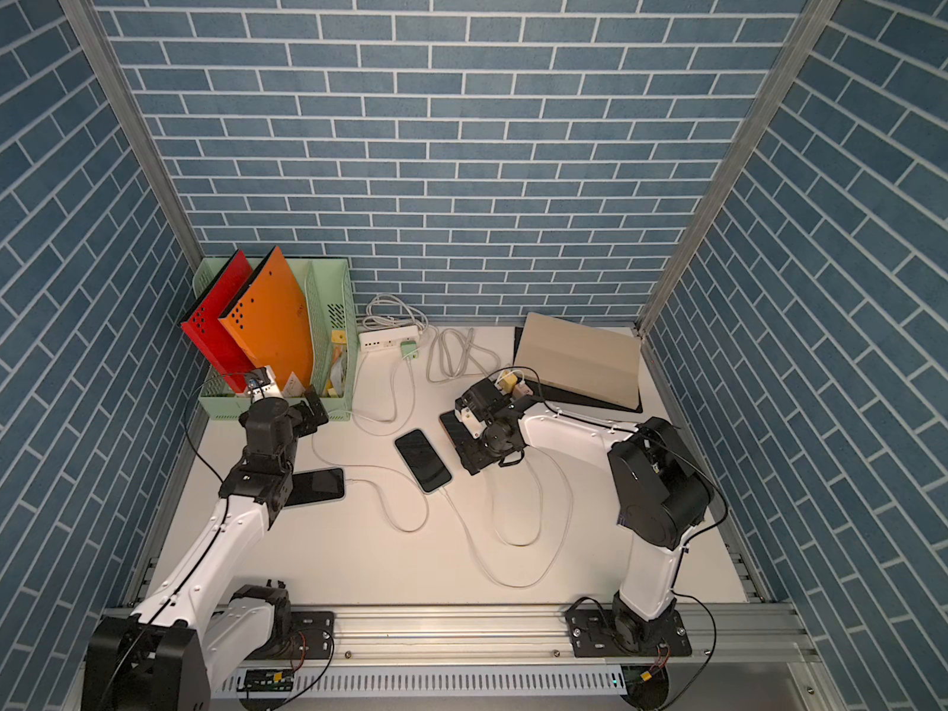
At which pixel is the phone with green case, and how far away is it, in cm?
(419, 458), 96.7 cm
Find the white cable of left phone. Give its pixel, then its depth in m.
(387, 468), 0.962 m
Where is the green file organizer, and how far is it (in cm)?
(207, 272), 100.2 cm
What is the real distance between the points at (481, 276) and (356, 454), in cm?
55.3
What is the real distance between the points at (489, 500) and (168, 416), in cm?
73.5
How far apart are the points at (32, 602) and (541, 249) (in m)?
1.152
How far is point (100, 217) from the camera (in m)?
0.772
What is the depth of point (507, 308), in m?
1.235
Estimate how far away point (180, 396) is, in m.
1.033
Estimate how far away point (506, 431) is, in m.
0.705
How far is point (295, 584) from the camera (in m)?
0.810
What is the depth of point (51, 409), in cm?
66.2
